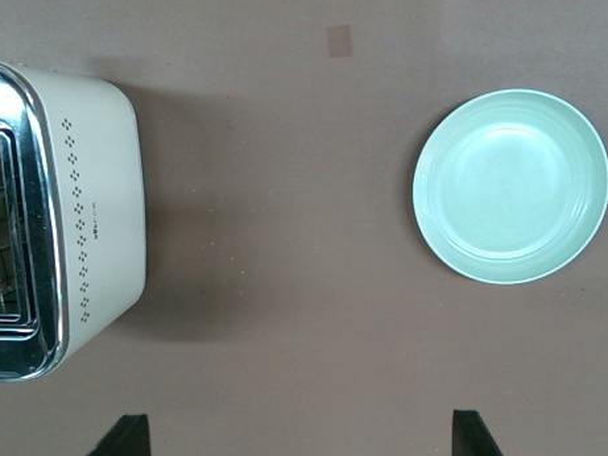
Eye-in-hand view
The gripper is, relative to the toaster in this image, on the right.
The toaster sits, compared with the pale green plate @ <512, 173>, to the left in the photo.
